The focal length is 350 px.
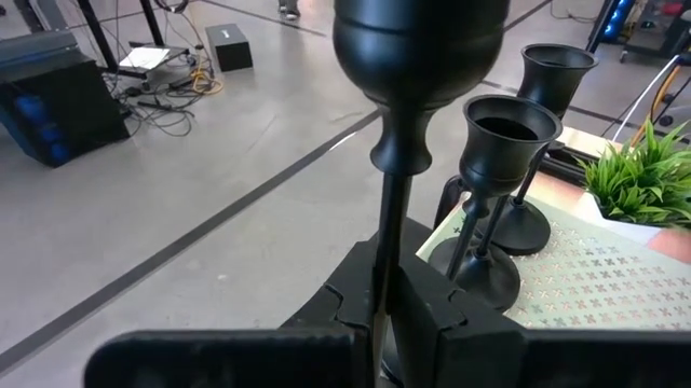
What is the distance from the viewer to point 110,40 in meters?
3.04

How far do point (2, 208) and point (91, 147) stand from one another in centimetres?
53.3

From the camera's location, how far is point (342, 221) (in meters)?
1.66

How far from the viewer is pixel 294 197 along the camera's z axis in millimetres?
1779

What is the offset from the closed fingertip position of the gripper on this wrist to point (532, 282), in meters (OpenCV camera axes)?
(0.132, 0.047, 0.158)

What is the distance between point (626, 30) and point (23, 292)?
482.1 centimetres

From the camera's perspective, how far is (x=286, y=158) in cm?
202.5

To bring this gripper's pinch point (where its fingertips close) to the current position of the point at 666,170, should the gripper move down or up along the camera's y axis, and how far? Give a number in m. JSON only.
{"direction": "up", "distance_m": 0.047}

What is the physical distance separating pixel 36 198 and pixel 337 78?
2070 mm

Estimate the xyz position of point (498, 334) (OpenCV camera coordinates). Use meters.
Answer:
(0.018, 0.016, 0.042)

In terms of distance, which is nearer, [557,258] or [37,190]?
[557,258]

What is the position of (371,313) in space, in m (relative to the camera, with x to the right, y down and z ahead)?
(0.005, 0.023, 0.068)

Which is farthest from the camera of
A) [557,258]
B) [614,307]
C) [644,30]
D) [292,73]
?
[644,30]

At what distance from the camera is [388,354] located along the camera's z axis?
0.22 meters

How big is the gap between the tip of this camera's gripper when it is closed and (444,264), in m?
0.17

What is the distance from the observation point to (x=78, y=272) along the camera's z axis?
56.58 inches

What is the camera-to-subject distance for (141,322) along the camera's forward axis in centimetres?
126.7

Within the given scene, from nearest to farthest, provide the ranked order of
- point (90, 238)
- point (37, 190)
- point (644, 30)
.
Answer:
point (90, 238), point (37, 190), point (644, 30)

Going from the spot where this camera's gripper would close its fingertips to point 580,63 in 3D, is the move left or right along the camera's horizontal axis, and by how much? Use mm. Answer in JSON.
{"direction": "right", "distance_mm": 94}

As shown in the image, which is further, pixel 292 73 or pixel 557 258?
pixel 292 73

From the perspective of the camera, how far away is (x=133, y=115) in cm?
237.2

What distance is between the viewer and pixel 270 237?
1581 millimetres

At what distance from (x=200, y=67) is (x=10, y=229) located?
1.80m

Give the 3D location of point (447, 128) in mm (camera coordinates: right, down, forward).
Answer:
(635, -439, 2244)

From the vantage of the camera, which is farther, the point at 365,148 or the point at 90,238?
the point at 365,148

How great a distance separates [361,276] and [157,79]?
3208 mm

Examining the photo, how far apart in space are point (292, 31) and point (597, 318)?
3.83 meters
